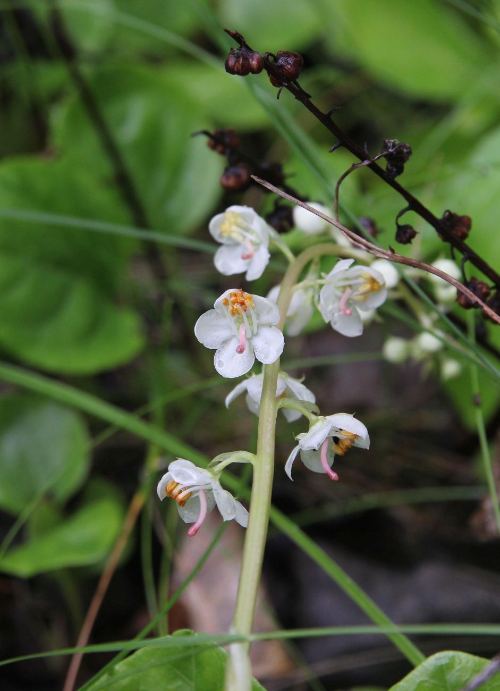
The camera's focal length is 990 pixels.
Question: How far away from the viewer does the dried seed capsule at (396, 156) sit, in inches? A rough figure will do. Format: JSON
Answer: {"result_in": 7}

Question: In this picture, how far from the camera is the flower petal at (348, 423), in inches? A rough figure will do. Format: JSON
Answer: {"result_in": 6}

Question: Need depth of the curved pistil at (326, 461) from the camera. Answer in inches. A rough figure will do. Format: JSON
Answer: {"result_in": 6}

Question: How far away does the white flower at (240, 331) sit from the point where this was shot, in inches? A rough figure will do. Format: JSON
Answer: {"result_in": 6}

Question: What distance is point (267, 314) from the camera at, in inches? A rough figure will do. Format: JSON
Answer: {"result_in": 6}

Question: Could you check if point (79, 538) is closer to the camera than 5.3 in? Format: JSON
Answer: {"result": false}

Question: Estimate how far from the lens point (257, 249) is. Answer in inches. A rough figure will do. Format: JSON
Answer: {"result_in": 8}

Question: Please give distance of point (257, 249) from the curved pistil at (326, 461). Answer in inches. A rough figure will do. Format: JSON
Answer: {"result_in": 2}

